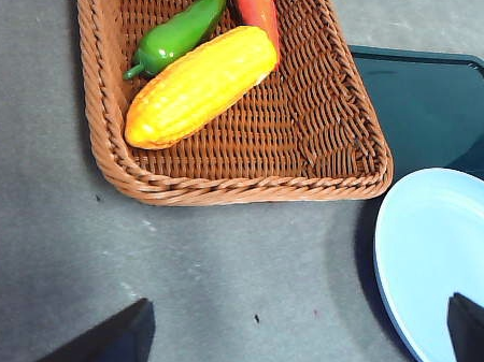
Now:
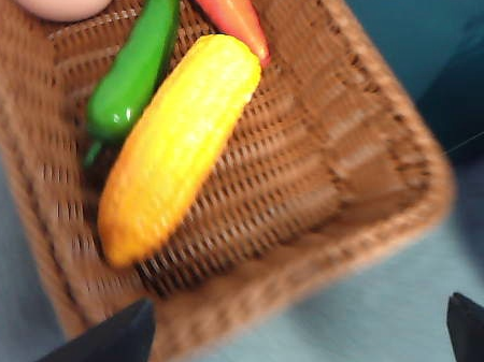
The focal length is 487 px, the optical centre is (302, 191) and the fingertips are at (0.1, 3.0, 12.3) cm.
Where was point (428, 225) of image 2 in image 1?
[372, 193]
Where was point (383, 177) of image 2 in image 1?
[342, 166]
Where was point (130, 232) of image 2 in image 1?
[150, 124]
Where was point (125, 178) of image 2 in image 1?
[156, 90]
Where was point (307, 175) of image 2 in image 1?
[284, 152]
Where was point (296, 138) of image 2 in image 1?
[283, 125]
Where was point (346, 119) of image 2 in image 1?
[325, 120]
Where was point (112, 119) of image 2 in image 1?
[159, 51]
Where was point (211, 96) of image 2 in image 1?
[239, 59]
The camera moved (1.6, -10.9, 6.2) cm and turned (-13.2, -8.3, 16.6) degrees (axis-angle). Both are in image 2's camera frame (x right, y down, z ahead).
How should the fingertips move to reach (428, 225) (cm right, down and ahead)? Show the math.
Match in image 1: (372, 193)
Lens distortion: small
Without the rotation = (372, 193) rotated by (13.2, 8.3, -16.6) degrees = (429, 46)
Parallax in y = 46 - 225 = -179 px
Pixels from centre = 46 - 191 = -145 px
Depth = (focal length * move down - pixels from centre * move ahead) / parallax = (487 * (-10.9) - (-145) * 6.2) / (-179) = (-5308.3 - (-899)) / (-179) = -4409.3 / (-179) = 24.6 cm
Right of the camera = (x - centre x) * depth / focal length = (428 - 302) * 24.6 / 487 = 6.4 cm
Down from the camera = (y - centre y) * depth / focal length = (225 - 191) * 24.6 / 487 = 1.7 cm
Offset = (right, down, depth) - fingertips = (6.4, 1.7, 24.6) - (0.1, 3.0, 12.3) = (6.3, -1.3, 12.3) cm
Between the fingers? no
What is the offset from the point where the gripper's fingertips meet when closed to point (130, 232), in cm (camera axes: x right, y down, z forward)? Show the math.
Match in image 1: (150, 124)
Lens distortion: small
Without the rotation = (150, 124) rotated by (13.2, 8.3, -16.6) degrees = (189, 48)
Parallax in y = 48 - 232 = -184 px
Pixels from centre = 48 - 191 = -143 px
Depth = (focal length * move down - pixels from centre * move ahead) / parallax = (487 * (-10.9) - (-143) * 6.2) / (-184) = (-5308.3 - (-886.6)) / (-184) = -4421.7 / (-184) = 24.0 cm
Right of the camera = (x - centre x) * depth / focal length = (130 - 302) * 24.0 / 487 = -8.5 cm
Down from the camera = (y - centre y) * depth / focal length = (232 - 191) * 24.0 / 487 = 2.0 cm
Offset = (right, down, depth) - fingertips = (-8.5, 2.0, 24.0) - (0.1, 3.0, 12.3) = (-8.6, -1.0, 11.7) cm
Between the fingers? no
